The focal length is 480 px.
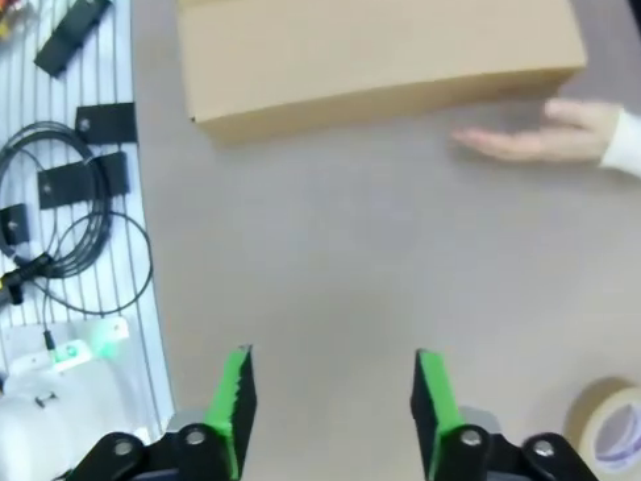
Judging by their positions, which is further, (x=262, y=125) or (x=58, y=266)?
(x=58, y=266)

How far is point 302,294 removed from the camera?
46.9cm

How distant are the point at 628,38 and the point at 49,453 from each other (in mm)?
807

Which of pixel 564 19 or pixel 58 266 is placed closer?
pixel 564 19

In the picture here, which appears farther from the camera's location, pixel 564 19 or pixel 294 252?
pixel 294 252

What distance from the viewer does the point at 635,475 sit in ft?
1.450

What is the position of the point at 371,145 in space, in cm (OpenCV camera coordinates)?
(5.1, -9.4, 46.6)

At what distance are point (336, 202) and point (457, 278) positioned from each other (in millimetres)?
142

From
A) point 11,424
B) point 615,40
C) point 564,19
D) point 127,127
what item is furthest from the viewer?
point 127,127

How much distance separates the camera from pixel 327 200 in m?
0.468

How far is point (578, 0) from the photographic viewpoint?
0.452m

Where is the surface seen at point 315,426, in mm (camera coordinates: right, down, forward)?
(-5, 191, 467)

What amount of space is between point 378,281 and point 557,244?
0.192m

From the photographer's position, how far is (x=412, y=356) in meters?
0.462

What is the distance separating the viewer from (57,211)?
63.0cm

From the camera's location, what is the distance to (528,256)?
45.6 cm

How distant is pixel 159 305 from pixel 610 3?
623mm

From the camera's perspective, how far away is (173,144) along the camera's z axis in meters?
0.477

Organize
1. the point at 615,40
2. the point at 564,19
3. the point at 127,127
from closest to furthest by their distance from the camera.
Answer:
the point at 564,19
the point at 615,40
the point at 127,127

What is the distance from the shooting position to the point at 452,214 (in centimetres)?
46.1

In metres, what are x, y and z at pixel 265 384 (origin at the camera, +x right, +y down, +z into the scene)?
(-0.056, 0.146, 0.470)

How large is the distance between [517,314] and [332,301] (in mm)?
190

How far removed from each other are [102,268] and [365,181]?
40.4 centimetres
